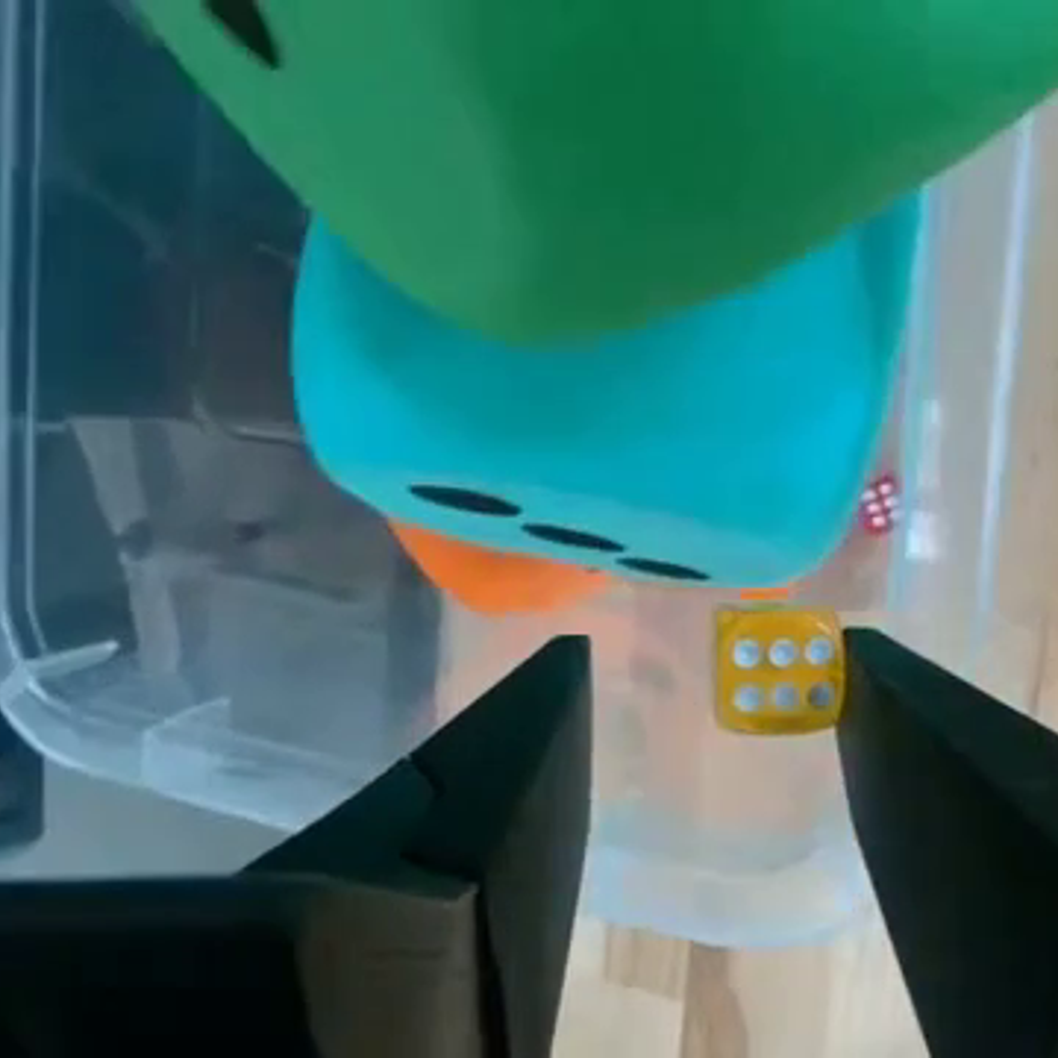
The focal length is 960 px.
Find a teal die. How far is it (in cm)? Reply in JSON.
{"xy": [650, 454], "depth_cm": 12.2}
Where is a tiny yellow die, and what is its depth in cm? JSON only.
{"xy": [780, 642], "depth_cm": 10.7}
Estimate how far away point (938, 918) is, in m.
0.080
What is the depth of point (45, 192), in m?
0.187
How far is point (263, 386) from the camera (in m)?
0.237
